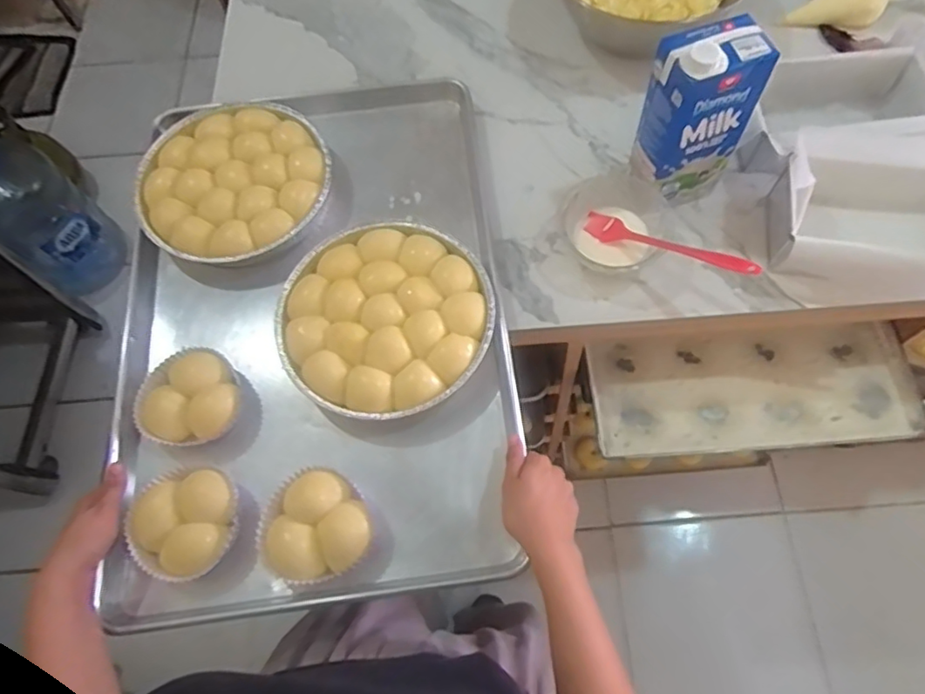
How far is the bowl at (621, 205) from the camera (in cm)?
65.2
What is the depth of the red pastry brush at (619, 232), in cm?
61.6
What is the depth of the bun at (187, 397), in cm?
58.8
